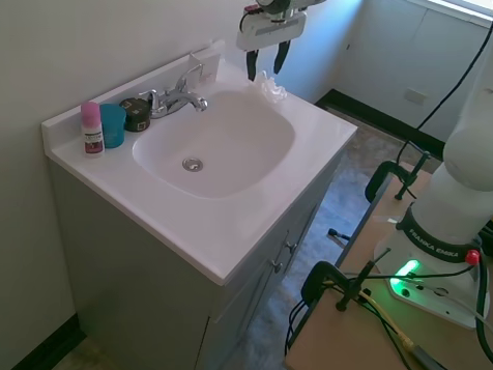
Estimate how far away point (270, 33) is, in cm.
98.9
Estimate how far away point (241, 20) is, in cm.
93.1
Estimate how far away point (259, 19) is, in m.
0.95
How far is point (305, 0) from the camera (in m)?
0.82
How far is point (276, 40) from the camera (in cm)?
101.5
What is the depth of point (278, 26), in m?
0.99
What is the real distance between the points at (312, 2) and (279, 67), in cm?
26.4
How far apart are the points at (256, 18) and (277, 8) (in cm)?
15.1
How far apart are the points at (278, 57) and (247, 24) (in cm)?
17.8
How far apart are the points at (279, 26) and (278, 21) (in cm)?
3.0
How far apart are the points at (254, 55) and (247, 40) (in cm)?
6.2
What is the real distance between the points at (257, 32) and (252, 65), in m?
0.09
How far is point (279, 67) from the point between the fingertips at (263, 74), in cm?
4.6
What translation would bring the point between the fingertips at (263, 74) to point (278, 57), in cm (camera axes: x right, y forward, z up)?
3.7, -1.1, 4.2
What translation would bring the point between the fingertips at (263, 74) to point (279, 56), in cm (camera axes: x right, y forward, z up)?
3.9, -1.6, 4.3
